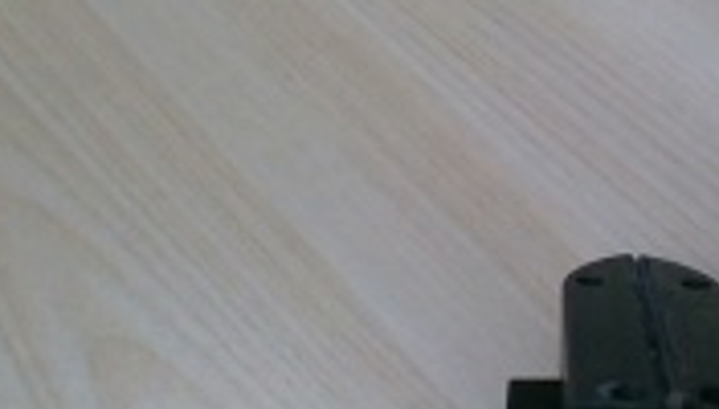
nearer the camera, the point at x=549, y=390 or the point at x=373, y=100 - the point at x=549, y=390
lens-to-point at x=202, y=75 distance - 176 millimetres
the point at x=488, y=92 depth (from camera) - 149 millimetres
straight-line distance the point at x=618, y=349 to the point at x=561, y=67 - 75 millimetres
distance camera to the point at x=712, y=325 - 81 millimetres
the point at x=561, y=67 depth - 145 millimetres
the point at x=549, y=390 ↔ the point at x=488, y=92 distance - 72 millimetres
viewer distance to the point at x=618, y=349 - 80 millimetres
